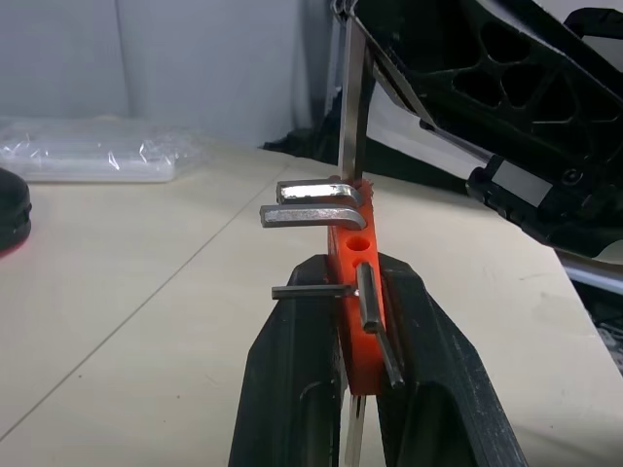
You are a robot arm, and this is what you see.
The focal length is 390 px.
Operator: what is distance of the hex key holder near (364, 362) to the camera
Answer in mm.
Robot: About 67 millimetres from the camera.
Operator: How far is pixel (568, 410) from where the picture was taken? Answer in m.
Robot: About 0.267 metres.
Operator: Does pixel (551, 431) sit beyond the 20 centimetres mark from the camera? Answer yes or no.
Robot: Yes
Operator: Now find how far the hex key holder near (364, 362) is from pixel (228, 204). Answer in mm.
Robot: My estimate is 433 millimetres.
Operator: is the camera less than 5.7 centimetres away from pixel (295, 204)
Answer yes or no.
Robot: No
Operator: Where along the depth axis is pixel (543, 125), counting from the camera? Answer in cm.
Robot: Close to 7.5 centimetres.
